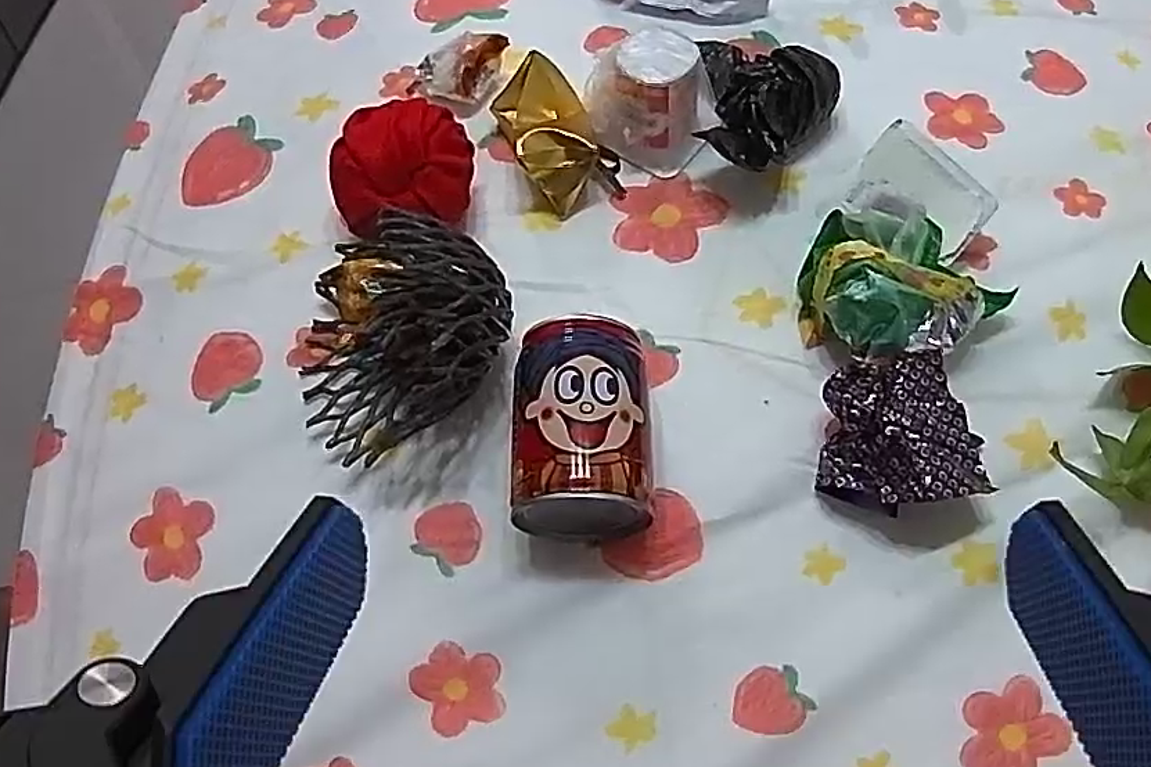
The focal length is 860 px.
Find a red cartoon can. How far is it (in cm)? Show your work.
Pixel: (579, 425)
Edge pixels: (582, 316), (582, 540)
Size in pixels = 540 - 316 = 224 px
Actual size ≈ 10.2 cm
Depth = focal length × actual size / size in pixels = 860 × 10.2 / 224 = 39.2 cm
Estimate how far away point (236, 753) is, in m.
0.07
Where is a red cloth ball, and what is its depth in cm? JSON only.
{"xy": [402, 164], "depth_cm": 44.7}
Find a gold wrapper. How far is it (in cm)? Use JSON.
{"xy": [551, 130], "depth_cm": 47.9}
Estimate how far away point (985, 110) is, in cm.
54.9
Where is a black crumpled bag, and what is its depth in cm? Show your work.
Pixel: (774, 103)
Edge pixels: (714, 107), (837, 107)
Size in pixels = 837 - 714 = 123 px
Actual size ≈ 7.6 cm
Depth = focal length × actual size / size in pixels = 860 × 7.6 / 123 = 53.1 cm
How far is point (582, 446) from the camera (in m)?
0.35
